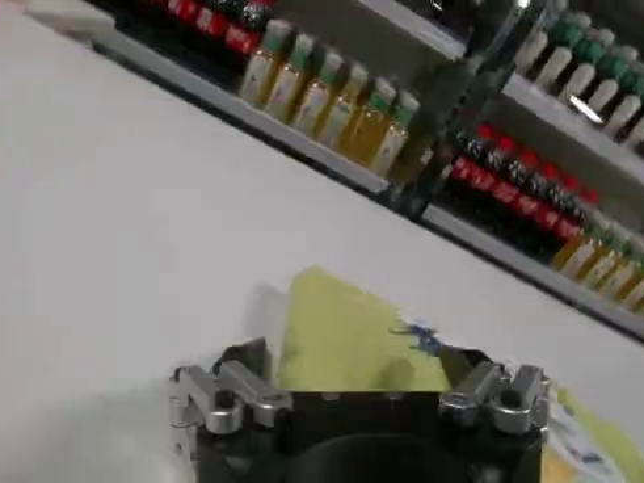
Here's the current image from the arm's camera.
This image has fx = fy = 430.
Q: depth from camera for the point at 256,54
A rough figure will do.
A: Roughly 101 cm
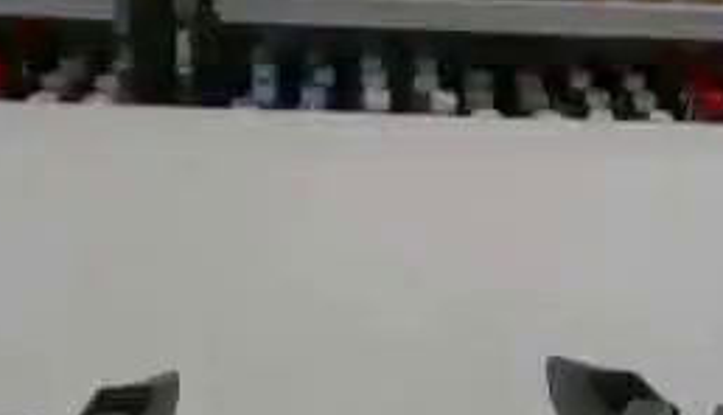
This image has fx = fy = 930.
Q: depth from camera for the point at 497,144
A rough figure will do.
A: Roughly 59 cm
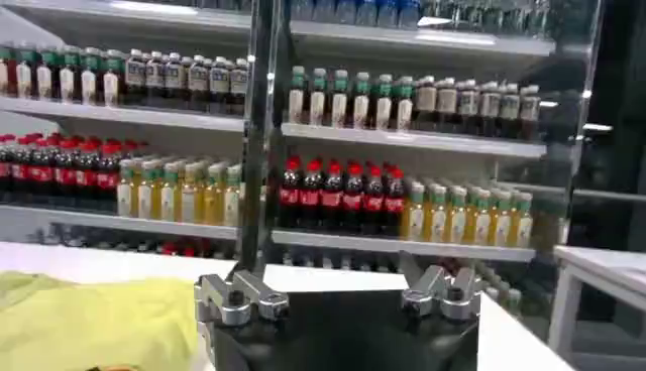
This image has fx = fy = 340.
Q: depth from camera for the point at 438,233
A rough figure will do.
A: Roughly 114 cm
